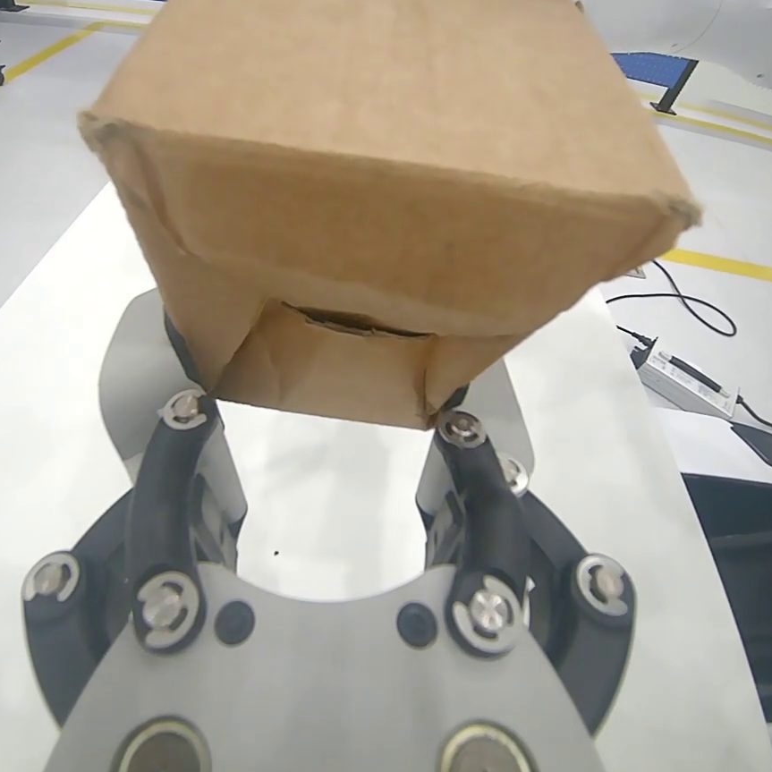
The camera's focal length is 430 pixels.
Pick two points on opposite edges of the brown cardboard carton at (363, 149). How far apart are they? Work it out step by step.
True size ~ 10.4 cm
Edges: (162, 297), (568, 0)
Size in pixels = sqrt((568 - 162)**2 + (297 - 0)**2) = 503 px
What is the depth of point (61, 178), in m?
1.497
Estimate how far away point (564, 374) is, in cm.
40.5
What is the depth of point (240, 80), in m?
0.059
